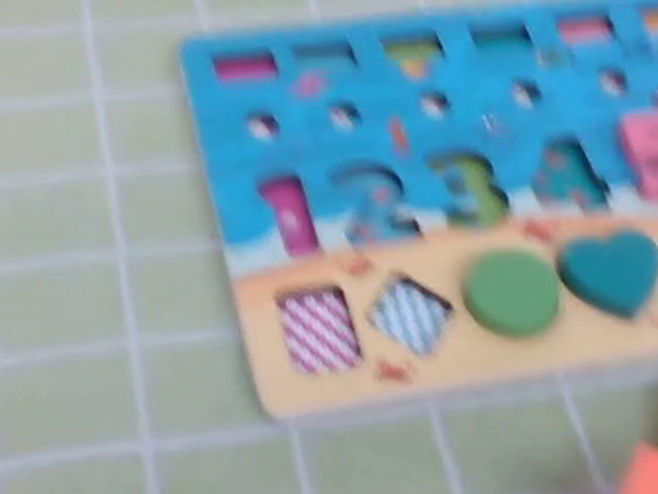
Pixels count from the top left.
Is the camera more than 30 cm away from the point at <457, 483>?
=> Yes.
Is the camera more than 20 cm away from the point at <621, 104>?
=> Yes.
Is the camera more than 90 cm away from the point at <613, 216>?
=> No.
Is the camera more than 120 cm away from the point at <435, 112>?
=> No.
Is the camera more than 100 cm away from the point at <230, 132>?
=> No.
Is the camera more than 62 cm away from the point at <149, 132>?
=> No.
